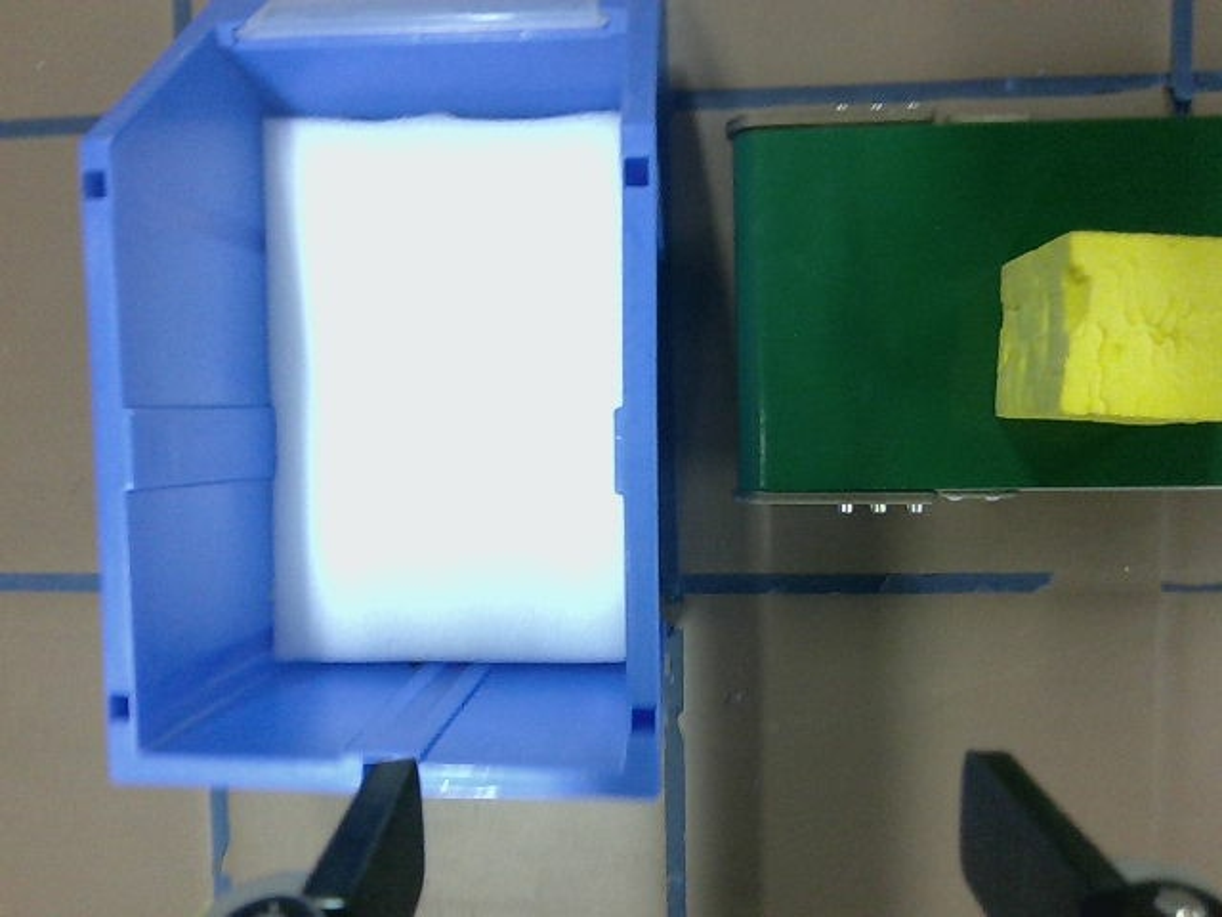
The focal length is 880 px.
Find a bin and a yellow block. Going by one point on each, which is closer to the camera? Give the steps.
Bin: at (172, 461), depth ~ 34.1 cm
Yellow block: at (1116, 325), depth ~ 29.7 cm
Compare the depths: 29.7 < 34.1
Answer: yellow block
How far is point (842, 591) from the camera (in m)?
0.43
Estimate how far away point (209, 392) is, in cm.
36.9
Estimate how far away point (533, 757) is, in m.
0.32
